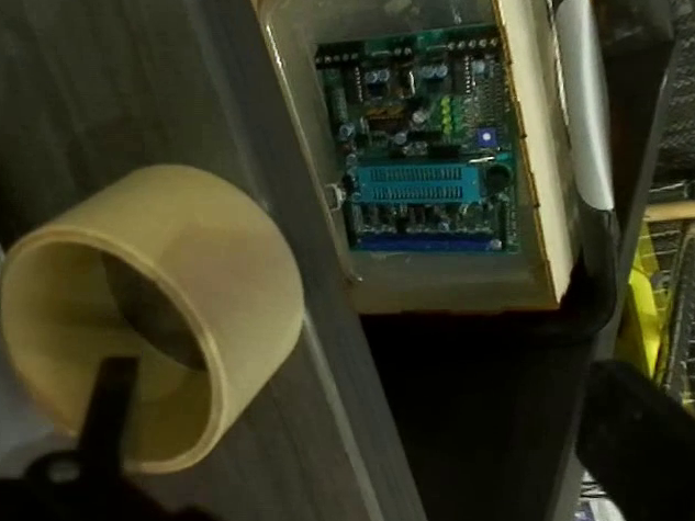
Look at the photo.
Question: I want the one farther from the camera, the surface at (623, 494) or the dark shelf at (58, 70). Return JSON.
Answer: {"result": "dark shelf at (58, 70)"}

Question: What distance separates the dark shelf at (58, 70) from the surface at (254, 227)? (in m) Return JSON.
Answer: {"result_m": 0.066}

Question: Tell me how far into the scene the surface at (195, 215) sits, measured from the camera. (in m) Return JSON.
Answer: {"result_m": 0.178}

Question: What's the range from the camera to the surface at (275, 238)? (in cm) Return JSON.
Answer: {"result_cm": 19.2}

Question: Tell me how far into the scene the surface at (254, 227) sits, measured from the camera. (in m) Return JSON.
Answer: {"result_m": 0.188}

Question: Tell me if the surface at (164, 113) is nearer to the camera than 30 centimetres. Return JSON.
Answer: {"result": true}

